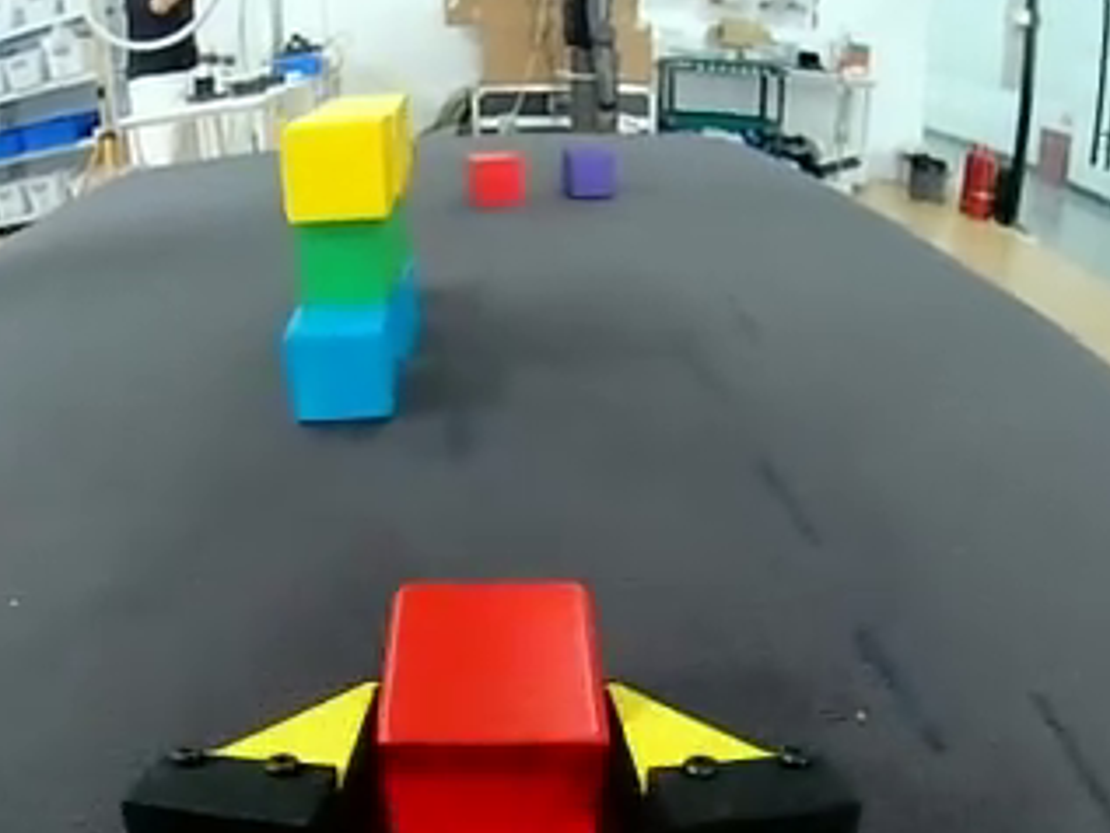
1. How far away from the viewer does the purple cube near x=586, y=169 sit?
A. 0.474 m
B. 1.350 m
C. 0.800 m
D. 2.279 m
A. 0.474 m
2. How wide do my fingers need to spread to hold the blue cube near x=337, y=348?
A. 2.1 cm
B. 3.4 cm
B. 3.4 cm
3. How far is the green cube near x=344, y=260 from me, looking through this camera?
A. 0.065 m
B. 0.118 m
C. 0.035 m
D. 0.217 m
D. 0.217 m
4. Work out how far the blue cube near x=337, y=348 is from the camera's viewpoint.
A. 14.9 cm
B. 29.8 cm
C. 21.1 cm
C. 21.1 cm
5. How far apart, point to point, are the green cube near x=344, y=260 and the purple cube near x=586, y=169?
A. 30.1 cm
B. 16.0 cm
A. 30.1 cm
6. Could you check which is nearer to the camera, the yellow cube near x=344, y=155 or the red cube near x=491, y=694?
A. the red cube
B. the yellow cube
A. the red cube
